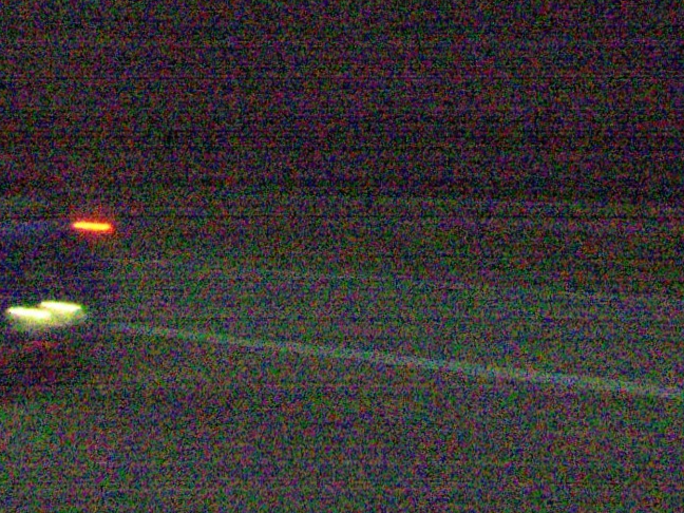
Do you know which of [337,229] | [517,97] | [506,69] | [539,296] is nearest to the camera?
[539,296]

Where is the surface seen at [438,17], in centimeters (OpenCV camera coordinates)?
(178, -426, 1894)

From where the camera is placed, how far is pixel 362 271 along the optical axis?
39.2ft

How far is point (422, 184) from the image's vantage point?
21003mm

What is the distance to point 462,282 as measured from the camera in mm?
11261

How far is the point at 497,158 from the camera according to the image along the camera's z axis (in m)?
23.3

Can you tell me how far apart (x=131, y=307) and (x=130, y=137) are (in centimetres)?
1658

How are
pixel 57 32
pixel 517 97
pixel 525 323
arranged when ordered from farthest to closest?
1. pixel 57 32
2. pixel 517 97
3. pixel 525 323

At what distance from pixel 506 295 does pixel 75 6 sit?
15.5 meters

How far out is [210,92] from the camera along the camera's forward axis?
26.8 metres

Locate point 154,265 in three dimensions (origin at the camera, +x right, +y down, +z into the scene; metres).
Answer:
(-1.03, 0.05, 5.72)

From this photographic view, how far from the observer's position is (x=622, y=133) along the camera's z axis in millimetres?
25858

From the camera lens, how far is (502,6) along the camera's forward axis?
64.1ft

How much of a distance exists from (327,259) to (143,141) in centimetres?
1073

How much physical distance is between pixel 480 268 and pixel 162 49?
13350mm

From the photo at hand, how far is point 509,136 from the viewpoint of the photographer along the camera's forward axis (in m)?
19.8

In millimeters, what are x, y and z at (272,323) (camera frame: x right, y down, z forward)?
(-579, 521, 8635)

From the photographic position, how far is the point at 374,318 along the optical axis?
29.2 feet

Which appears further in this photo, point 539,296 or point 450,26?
point 450,26

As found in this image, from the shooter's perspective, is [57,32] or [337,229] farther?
[57,32]

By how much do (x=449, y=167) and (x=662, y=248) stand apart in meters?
9.82

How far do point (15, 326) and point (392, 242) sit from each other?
750cm

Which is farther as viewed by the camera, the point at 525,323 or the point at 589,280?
the point at 589,280
